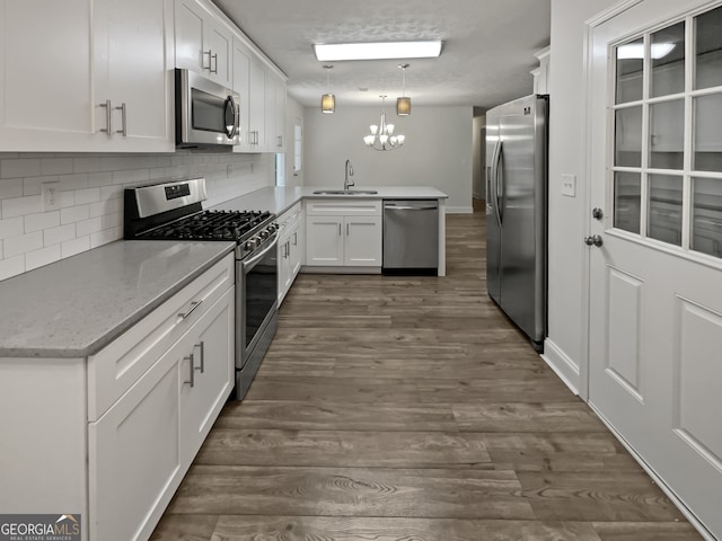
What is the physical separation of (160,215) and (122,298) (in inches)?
68.3

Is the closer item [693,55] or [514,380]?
[693,55]

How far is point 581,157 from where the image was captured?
3037 millimetres

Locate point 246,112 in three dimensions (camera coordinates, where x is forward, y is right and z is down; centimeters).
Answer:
(471, -93, -128)

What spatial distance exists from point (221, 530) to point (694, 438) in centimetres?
164

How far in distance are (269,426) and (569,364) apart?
1706mm

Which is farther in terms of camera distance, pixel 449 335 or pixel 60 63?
pixel 449 335

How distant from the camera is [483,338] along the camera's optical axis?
4168mm

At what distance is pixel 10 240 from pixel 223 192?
310 centimetres

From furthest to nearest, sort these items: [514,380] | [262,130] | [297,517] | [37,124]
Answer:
[262,130] > [514,380] > [297,517] > [37,124]

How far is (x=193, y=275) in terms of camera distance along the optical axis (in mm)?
2133

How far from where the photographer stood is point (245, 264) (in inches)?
117

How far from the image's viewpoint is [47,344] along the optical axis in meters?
1.32

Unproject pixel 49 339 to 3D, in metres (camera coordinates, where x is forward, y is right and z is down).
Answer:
(1.34, -0.72, 0.16)

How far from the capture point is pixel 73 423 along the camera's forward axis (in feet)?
4.36

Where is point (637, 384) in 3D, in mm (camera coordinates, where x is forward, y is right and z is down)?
(2426, 1153, 477)

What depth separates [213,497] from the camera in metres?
2.13

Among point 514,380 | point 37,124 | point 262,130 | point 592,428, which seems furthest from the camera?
point 262,130

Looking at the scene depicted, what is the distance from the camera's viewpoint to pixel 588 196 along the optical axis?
2.95 metres

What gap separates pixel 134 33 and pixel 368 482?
2.03 metres

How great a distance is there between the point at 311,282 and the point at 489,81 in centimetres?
426

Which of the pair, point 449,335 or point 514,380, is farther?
point 449,335

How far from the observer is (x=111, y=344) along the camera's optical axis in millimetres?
1433
